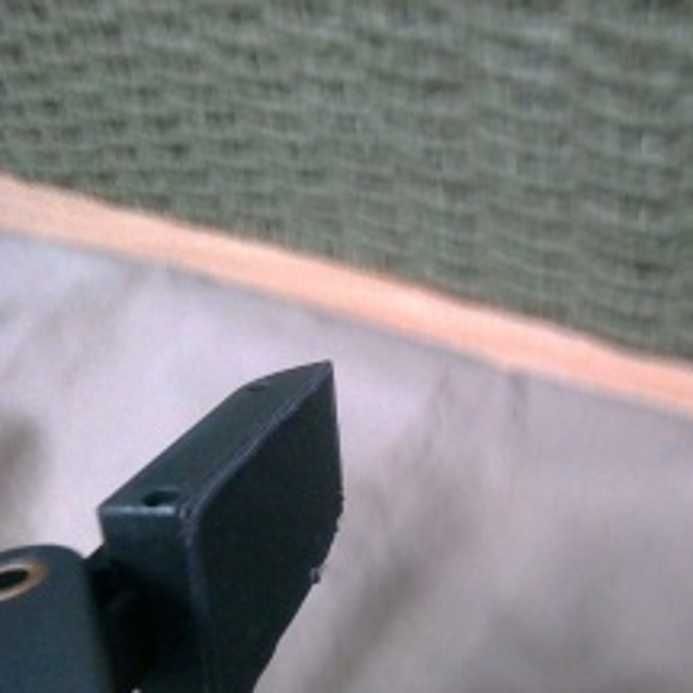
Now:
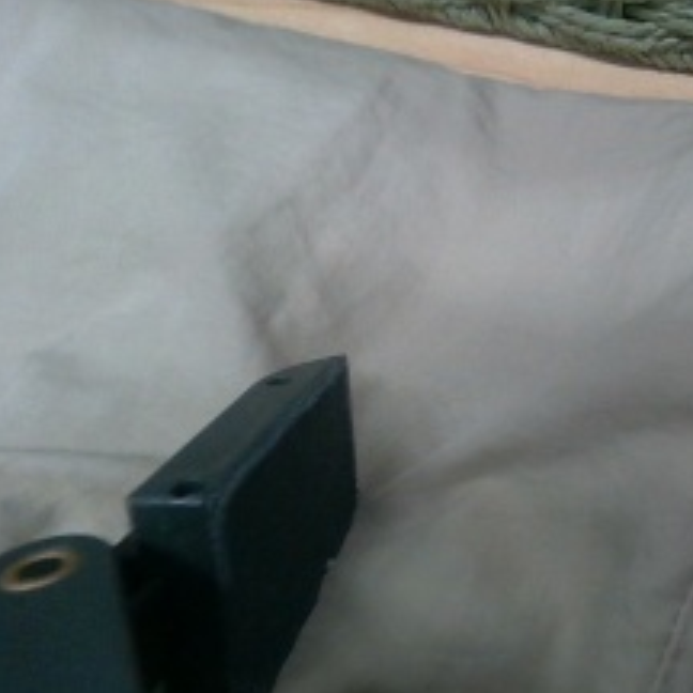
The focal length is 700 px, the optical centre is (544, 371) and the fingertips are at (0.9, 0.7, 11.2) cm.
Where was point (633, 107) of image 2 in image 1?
[634, 409]
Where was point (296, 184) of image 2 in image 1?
[375, 470]
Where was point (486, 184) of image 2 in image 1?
[516, 468]
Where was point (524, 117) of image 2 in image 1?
[549, 407]
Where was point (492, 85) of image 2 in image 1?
[526, 379]
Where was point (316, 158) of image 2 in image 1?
[390, 448]
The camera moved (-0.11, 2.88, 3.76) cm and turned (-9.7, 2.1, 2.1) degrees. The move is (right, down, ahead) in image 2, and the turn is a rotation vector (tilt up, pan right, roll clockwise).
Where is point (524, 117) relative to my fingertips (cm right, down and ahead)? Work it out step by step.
Match in image 1: (549, 407)
Lens distortion: small
Corrected for the turn = (549, 407) rotated by (9.7, -2.1, -2.1) degrees = (522, 288)
Parallax in y = 288 - 117 = 171 px
Pixels from centre = 288 - 371 = -83 px
Depth = (focal length × move down - pixels from centre × move ahead) / parallax = (700 × 2.88 - (-83) × 3.76) / 171 = (2016 - (-312.08)) / 171 = 2328.08 / 171 = 13.6 cm
Right of the camera = (x - centre x) × depth / focal length = (524 - 544) × 13.6 / 700 = -0.4 cm
Down from the camera = (y - centre y) × depth / focal length = (117 - 371) × 13.6 / 700 = -4.9 cm
Offset = (right, down, depth) - fingertips = (-0.4, -4.9, 13.6) - (0.9, 0.7, 11.2) = (-1.3, -5.6, 2.4) cm
Would the fingertips close on that exact spot? no
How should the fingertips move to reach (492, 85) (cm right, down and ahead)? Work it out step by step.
Match in image 1: (526, 379)
Lens distortion: small
Corrected for the turn = (526, 379) rotated by (9.7, -2.1, -2.1) degrees = (498, 261)
Parallax in y = 261 - 85 = 176 px
Pixels from centre = 261 - 371 = -110 px
Depth = (focal length × move down - pixels from centre × move ahead) / parallax = (700 × 2.88 - (-110) × 3.76) / 176 = (2016 - (-413.6)) / 176 = 2429.6 / 176 = 13.8 cm
Right of the camera = (x - centre x) × depth / focal length = (492 - 544) × 13.8 / 700 = -1.0 cm
Down from the camera = (y - centre y) × depth / focal length = (85 - 371) × 13.8 / 700 = -5.6 cm
Offset = (right, down, depth) - fingertips = (-1.0, -5.6, 13.8) - (0.9, 0.7, 11.2) = (-1.9, -6.3, 2.6) cm
Would the fingertips close on that exact spot? no
